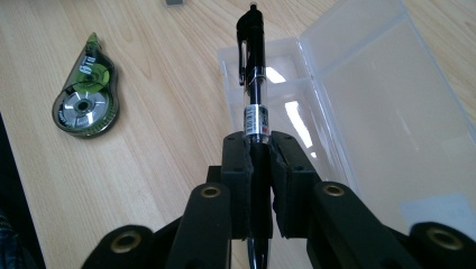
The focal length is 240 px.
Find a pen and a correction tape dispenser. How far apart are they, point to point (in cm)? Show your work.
Pen: at (250, 29), depth ≈ 12.3 cm
Correction tape dispenser: at (87, 103), depth ≈ 19.6 cm
Offset across the image ≈ 13.1 cm
Depth offset = 19.6 - 12.3 = 7.3 cm
Straight-line distance = √(offset across the image² + depth offset²) = √(13.1² + 7.3²) = 15.0 cm
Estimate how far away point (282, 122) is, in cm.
20.4
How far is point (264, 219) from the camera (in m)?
0.090
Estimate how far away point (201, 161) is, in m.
0.193
